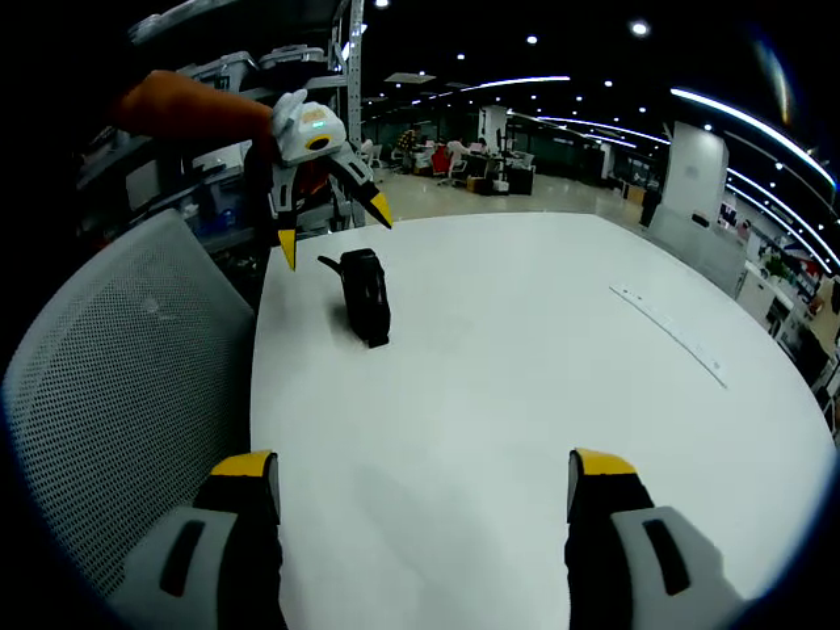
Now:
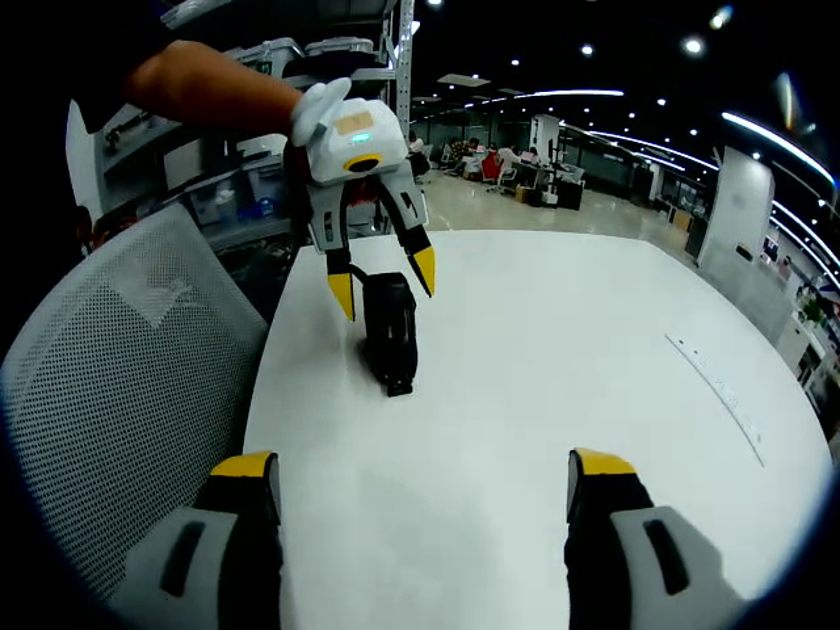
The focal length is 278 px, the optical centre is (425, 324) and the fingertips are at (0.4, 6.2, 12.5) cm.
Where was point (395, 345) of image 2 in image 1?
[372, 305]
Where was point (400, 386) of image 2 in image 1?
[378, 340]
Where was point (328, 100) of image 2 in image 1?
[295, 102]
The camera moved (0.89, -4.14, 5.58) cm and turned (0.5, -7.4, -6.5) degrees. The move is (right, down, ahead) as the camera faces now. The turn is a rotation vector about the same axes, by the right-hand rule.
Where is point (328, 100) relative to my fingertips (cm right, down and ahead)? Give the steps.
Same point in image 1: (295, 102)
Lens distortion: too large to triangulate
Depth ≈ 14.2 cm
Right of the camera ≈ -7.0 cm
Down from the camera ≈ -16.1 cm
From the fingertips = (right, down, depth) − fingertips = (-7.0, -16.1, 14.2) − (0.4, 6.2, 12.5) = (-7.4, -22.3, 1.7) cm
Between the fingers? no
